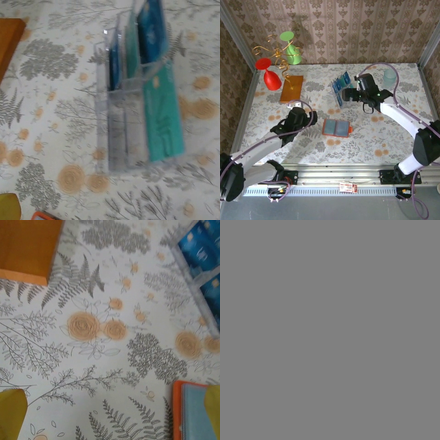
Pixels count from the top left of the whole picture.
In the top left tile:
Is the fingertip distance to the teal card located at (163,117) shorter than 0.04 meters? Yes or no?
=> No
